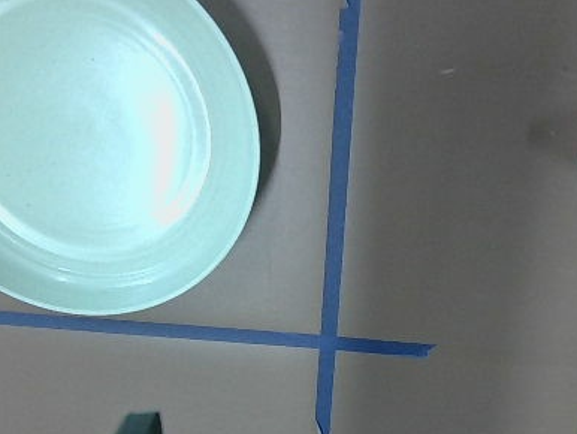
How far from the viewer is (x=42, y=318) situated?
42.9cm

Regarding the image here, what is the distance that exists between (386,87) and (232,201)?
3.85 inches

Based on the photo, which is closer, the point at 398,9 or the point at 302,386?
the point at 398,9

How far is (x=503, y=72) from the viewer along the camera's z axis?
0.35 m

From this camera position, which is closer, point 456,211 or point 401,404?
point 456,211

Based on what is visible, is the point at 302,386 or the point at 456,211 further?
the point at 302,386

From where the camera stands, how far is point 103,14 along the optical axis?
350mm

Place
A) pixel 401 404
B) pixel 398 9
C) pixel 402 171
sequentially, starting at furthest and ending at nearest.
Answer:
pixel 401 404 > pixel 402 171 > pixel 398 9

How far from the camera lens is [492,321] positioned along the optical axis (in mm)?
395

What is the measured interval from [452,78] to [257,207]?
0.12 metres

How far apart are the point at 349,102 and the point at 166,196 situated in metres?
0.11

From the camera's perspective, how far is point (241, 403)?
0.44 metres

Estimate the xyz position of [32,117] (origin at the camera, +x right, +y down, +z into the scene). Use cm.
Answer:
(-13.4, -5.2, 37.5)

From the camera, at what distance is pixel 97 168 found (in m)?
0.38

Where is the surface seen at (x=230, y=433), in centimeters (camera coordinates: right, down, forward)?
(-3.7, 13.9, 44.5)

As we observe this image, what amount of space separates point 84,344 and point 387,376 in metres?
0.19

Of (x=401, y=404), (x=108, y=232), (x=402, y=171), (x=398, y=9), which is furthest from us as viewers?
(x=401, y=404)

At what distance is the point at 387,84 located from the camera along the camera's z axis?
354mm

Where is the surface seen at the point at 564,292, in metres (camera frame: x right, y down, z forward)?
(0.155, 0.042, 0.384)

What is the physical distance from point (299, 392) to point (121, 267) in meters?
0.13

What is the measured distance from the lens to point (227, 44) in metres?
0.33

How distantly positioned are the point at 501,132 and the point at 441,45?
0.05 m

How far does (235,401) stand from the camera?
436 millimetres
